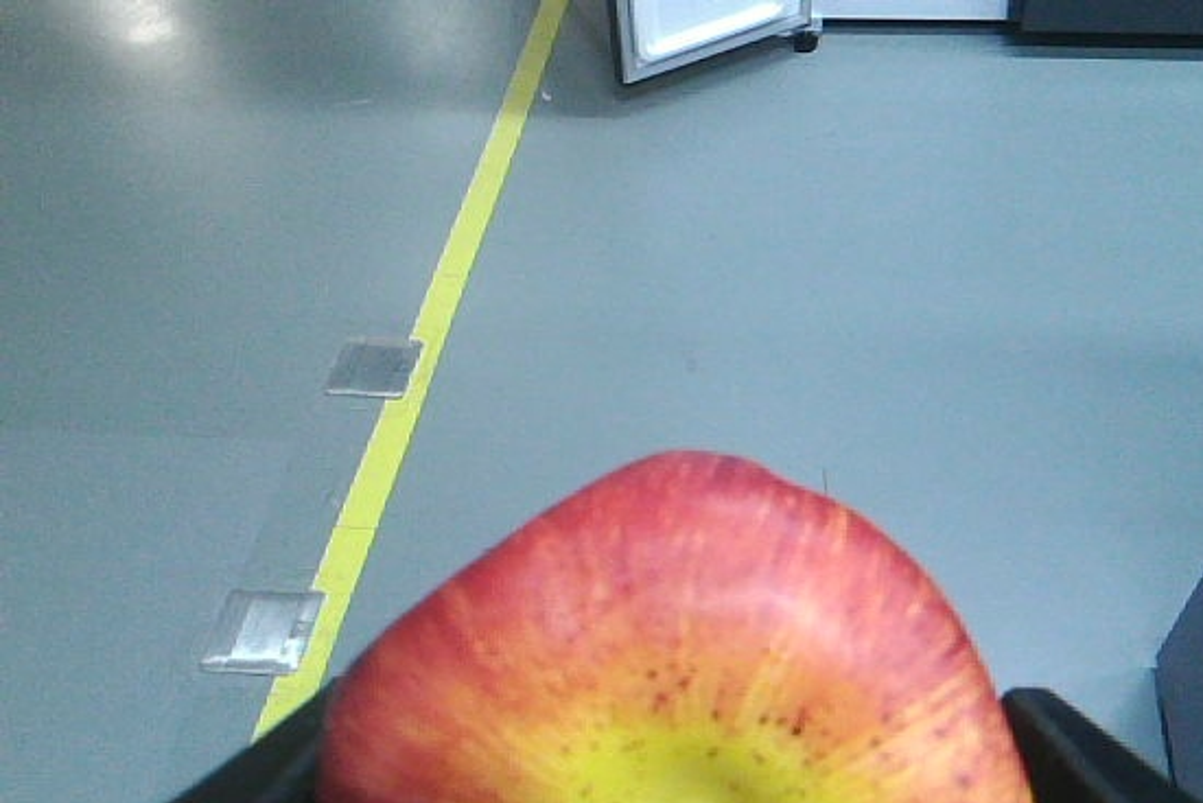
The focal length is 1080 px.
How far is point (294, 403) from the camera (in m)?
1.553
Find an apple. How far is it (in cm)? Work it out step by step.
Location: (672, 782)
Edges: (324, 750), (1013, 750)
Size in the image = 1013 - 324 = 689 px
Real size ~ 6.7 cm
Depth = focal length * real size / size in the image = 1080 * 6.7 / 689 = 10.5 cm
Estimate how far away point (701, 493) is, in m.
0.110
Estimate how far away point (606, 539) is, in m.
0.107
